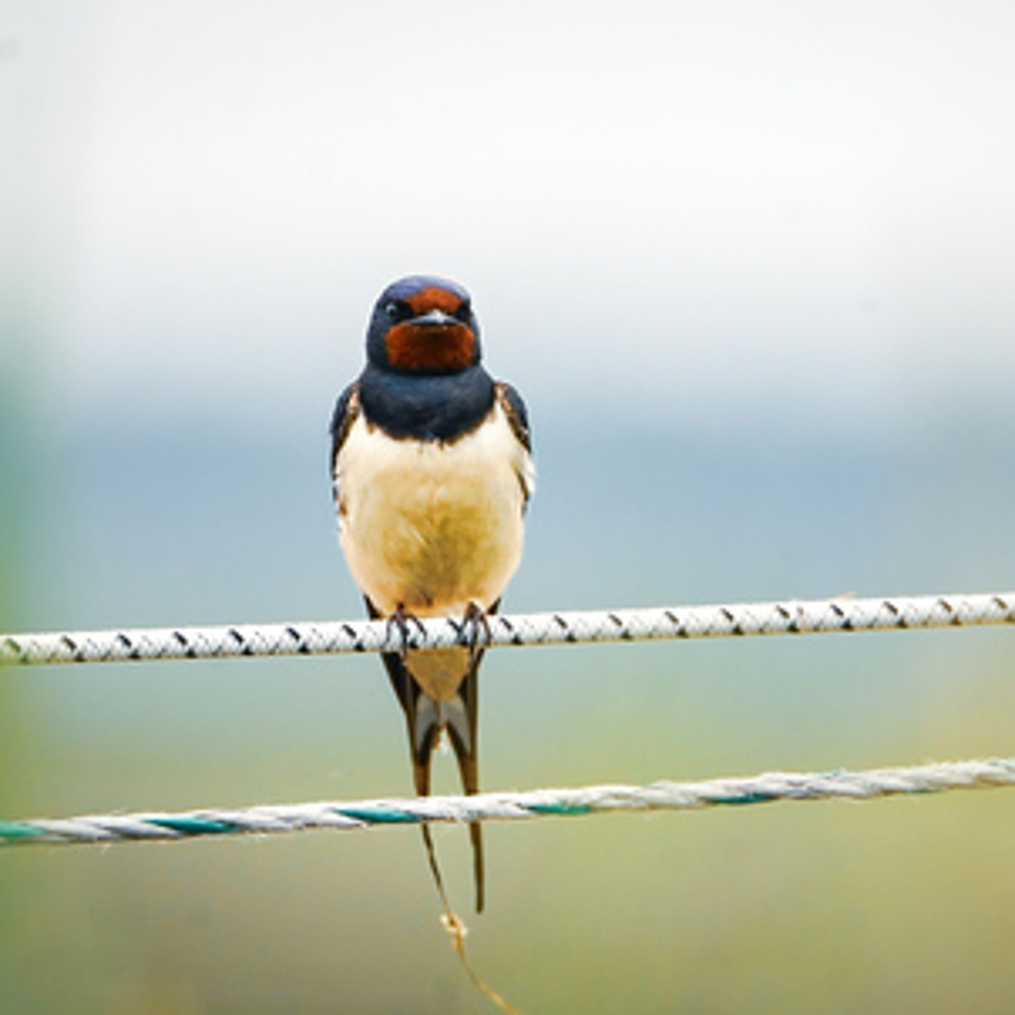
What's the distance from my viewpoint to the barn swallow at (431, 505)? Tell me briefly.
Along the camera's viewing axis, the barn swallow at (431, 505) is 59 centimeters out.
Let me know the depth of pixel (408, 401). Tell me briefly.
From the viewpoint of this photo, pixel (408, 401) is 59 centimeters away.
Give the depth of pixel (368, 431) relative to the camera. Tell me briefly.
The depth of pixel (368, 431) is 60 centimeters.
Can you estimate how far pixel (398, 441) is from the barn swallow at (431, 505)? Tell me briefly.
The real-world distance between the barn swallow at (431, 505) and pixel (398, 441) is approximately 2 centimeters.
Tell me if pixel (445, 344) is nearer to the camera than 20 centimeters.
no
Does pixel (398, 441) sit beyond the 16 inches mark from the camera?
yes
